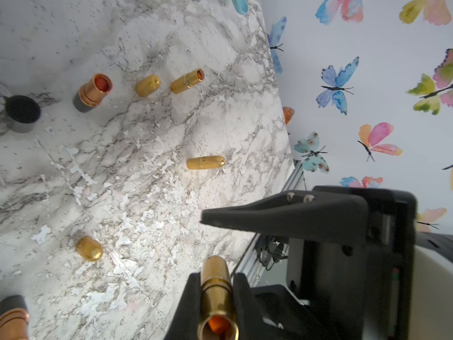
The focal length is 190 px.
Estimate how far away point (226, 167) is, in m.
0.395
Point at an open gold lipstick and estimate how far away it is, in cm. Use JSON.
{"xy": [187, 81], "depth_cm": 27.0}
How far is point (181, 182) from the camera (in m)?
0.307
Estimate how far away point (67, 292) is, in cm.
19.7
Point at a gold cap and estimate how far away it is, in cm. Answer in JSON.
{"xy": [147, 85], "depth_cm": 24.1}
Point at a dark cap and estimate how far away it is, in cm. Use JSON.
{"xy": [22, 111], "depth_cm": 14.3}
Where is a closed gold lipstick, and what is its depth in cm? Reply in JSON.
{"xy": [205, 162], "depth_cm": 28.9}
